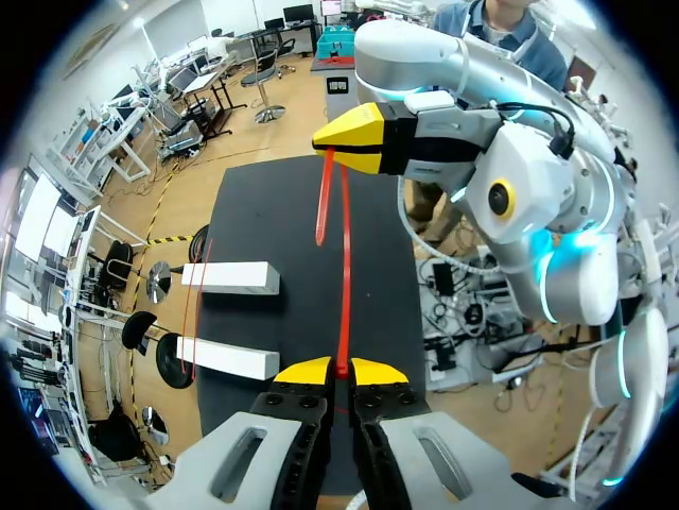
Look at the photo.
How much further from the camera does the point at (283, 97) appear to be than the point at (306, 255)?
160.0 cm, approximately.

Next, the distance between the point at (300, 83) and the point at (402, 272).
I'd say 319.5 cm.

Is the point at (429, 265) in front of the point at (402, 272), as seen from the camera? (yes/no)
No

